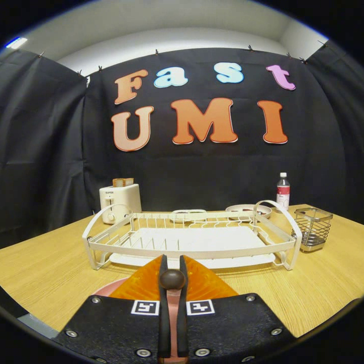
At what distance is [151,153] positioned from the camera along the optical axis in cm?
90.3

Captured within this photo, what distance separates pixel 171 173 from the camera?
0.888 meters

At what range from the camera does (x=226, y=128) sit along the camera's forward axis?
0.816 m

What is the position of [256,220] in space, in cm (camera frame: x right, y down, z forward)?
(21.6, 12.3, 43.2)

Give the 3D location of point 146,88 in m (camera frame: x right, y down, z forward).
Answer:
(-0.216, -0.691, 0.889)

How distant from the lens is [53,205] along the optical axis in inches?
28.33

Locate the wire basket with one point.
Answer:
[313,228]

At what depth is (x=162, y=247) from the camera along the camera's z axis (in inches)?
13.88

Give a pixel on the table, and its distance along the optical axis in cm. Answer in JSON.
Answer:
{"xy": [46, 273], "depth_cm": 20.2}

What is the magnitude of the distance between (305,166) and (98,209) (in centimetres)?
130.9

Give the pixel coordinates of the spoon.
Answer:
(173, 278)

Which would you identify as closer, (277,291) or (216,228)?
(277,291)

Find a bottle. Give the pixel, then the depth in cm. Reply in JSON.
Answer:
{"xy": [283, 191], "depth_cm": 60.8}

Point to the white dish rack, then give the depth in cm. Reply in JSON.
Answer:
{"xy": [192, 243], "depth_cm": 38.2}

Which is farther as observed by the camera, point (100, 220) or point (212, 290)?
point (100, 220)

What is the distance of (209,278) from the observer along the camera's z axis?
9.7 centimetres

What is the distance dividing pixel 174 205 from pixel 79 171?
0.657 m

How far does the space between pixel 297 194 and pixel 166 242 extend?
2.592 feet

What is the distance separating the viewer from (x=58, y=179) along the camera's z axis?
2.525ft

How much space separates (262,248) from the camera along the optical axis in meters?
0.229

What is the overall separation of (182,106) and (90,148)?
65.9 cm

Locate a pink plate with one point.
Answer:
[110, 288]

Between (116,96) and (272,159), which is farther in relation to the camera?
(116,96)
